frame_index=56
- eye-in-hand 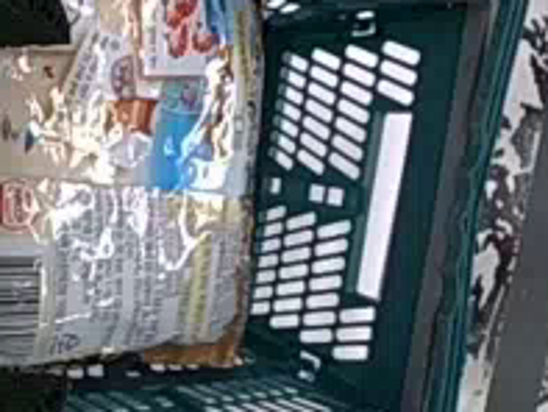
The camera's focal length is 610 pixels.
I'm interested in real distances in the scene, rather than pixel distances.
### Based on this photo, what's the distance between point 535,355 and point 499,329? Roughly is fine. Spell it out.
Twenty-six centimetres.

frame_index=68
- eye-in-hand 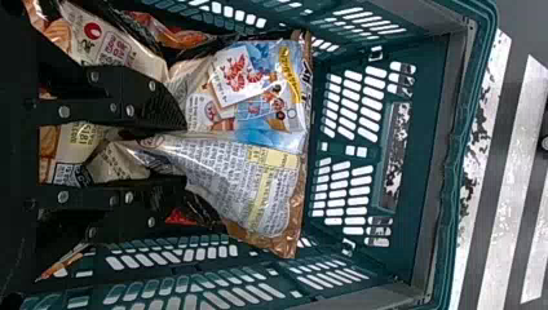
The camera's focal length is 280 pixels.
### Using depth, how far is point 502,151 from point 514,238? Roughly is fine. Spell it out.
Ninety-six centimetres.

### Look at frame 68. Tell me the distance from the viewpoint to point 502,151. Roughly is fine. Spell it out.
Two hundred twenty-two centimetres.

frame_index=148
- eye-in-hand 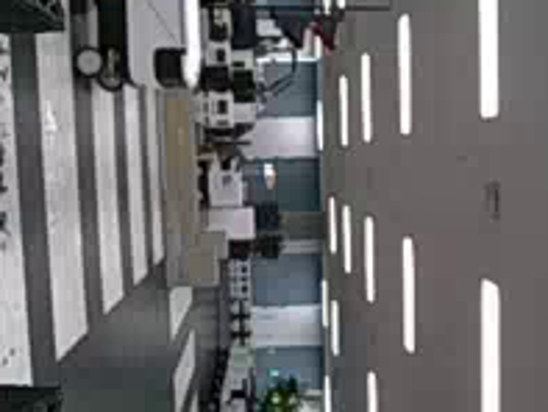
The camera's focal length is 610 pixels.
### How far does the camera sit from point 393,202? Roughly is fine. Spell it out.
Seven hundred twenty-four centimetres.

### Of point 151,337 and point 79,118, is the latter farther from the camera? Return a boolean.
False

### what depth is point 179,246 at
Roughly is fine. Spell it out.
Six hundred eighty-seven centimetres.

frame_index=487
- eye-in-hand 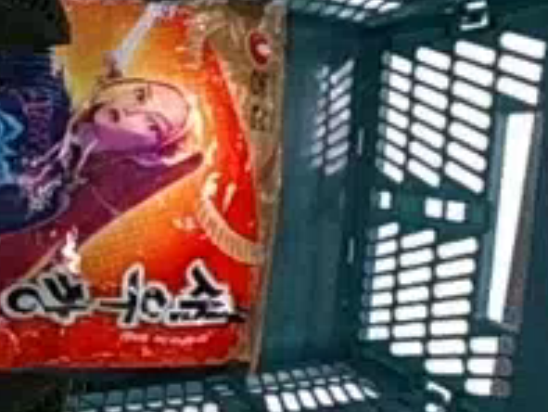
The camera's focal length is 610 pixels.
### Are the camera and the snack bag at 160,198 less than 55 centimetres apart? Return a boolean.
True

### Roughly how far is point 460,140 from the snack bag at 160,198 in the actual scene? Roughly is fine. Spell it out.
Fourteen centimetres.

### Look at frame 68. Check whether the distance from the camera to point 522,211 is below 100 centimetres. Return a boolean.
False

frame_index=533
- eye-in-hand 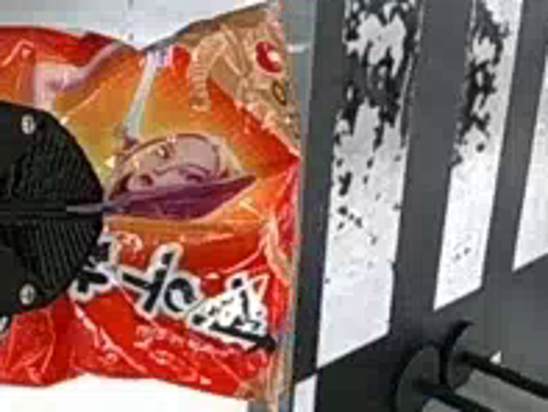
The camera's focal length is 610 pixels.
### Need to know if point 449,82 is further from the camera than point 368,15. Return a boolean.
True

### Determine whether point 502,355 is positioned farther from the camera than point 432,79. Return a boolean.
True

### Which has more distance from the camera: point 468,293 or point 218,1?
Point 468,293.

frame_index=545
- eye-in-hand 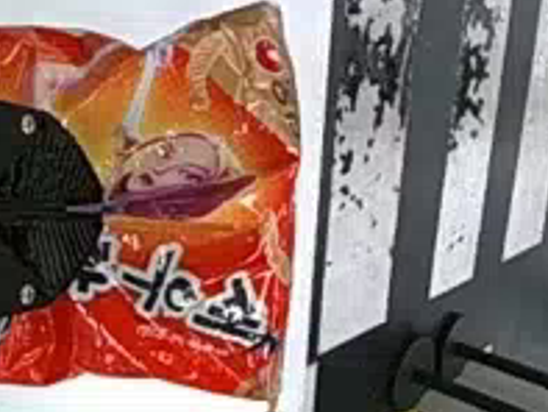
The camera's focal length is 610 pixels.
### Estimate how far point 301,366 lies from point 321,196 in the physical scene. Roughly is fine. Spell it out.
One hundred twenty-two centimetres.

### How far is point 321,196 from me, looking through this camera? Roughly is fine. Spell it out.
One hundred eighty centimetres.

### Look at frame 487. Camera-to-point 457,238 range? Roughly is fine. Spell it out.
Twenty-seven centimetres.

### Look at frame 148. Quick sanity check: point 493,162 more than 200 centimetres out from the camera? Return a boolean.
True

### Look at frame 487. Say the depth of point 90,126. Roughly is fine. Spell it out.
Twenty-three centimetres.

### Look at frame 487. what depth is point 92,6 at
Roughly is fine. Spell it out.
Twenty-three centimetres.

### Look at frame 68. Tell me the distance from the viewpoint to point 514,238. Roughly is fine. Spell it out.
Two hundred fifty-seven centimetres.

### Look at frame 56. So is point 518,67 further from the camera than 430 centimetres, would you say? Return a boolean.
False

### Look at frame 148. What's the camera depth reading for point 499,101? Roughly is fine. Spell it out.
Three hundred ninety-nine centimetres.

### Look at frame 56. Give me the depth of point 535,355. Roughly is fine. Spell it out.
Two hundred three centimetres.

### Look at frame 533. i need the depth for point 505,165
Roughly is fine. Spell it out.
Two hundred sixty-nine centimetres.

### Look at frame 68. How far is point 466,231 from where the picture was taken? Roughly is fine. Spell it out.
Two hundred eight centimetres.

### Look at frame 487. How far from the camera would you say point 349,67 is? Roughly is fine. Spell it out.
Thirty-two centimetres.

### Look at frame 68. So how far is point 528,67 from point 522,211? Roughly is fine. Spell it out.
One hundred twenty-nine centimetres.

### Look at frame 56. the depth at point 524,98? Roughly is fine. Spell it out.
One hundred eighty centimetres.

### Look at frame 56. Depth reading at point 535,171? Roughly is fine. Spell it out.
One hundred eighty-nine centimetres.

